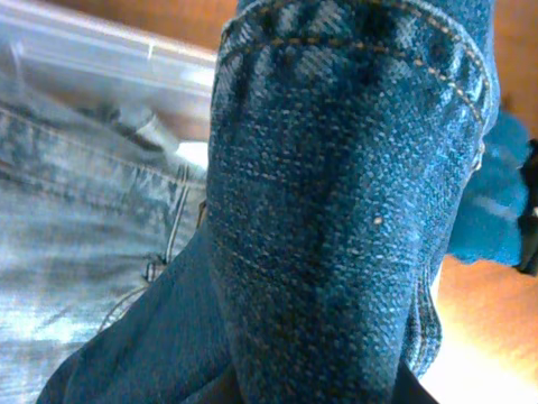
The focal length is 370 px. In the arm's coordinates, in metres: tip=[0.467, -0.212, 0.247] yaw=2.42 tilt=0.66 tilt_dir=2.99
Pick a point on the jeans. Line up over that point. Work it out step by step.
Jeans: pixel (68, 262)
Going straight down, the gripper lands at: (166, 218)
Offset right in the image ≈ -0.062 m
Offset up in the image ≈ -0.022 m
Image right, in the arm's axes = (cos(yaw), sin(yaw)) = (cos(2.42), sin(2.42)) = (-0.751, 0.661)
Image up, in the arm's axes = (-sin(yaw), cos(yaw)) = (-0.661, -0.751)
Move = offset right * image right + offset up * image up = -0.062 * (-0.751, 0.661) + (-0.022) * (-0.661, -0.751) = (0.061, -0.024) m
Goal = tip + move = (0.467, -0.212) + (0.061, -0.024) = (0.528, -0.236) m
Length of the move = sqrt(0.061^2 + (-0.024)^2) = 0.066 m
Lined up already (within 0.02 m)? 0.066 >= 0.02, so no
